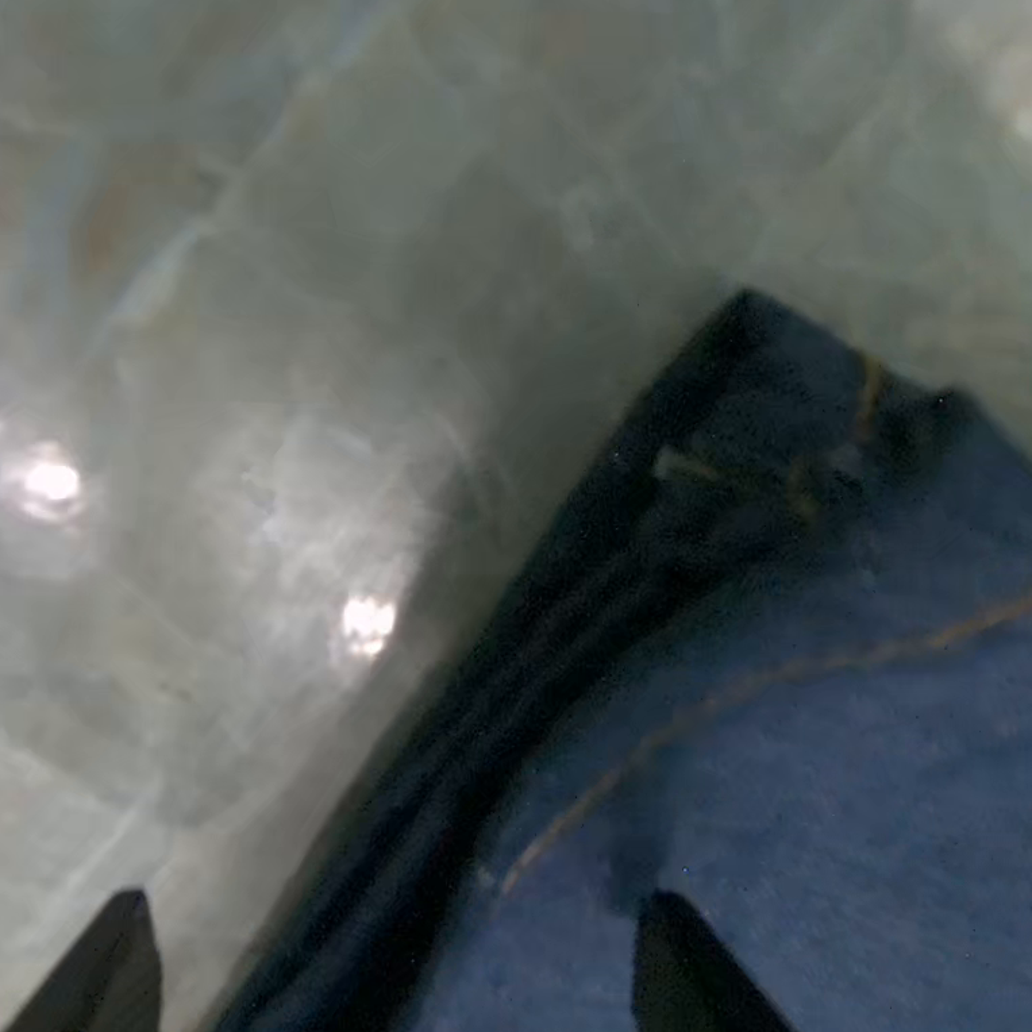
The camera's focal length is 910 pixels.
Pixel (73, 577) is 0.0 cm above the work surface.
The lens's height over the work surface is 7.3 cm.
